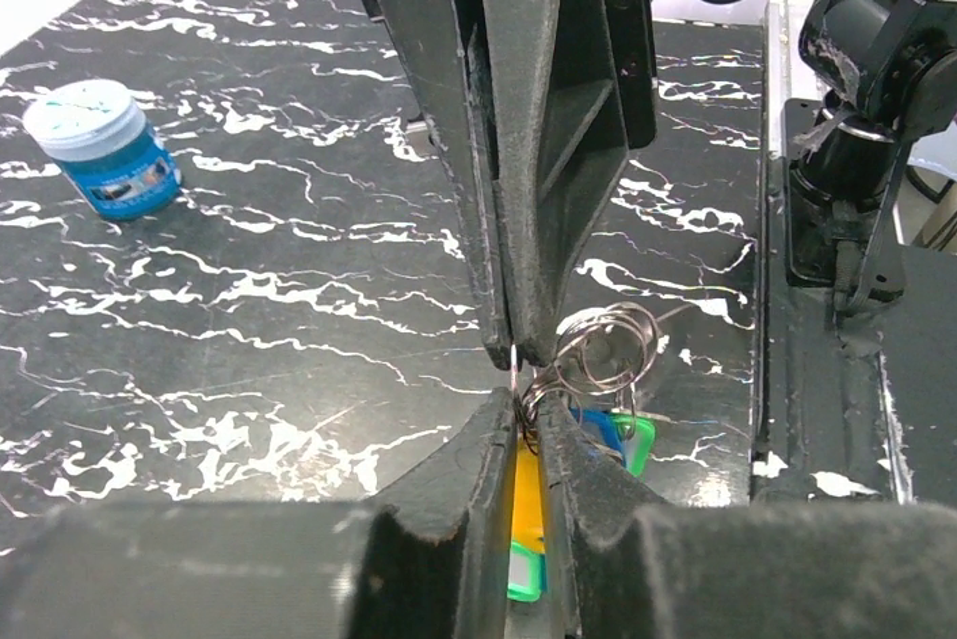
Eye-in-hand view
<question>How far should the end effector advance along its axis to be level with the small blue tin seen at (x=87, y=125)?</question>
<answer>25.1 centimeters</answer>
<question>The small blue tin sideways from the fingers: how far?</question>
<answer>left 28.0 centimeters</answer>
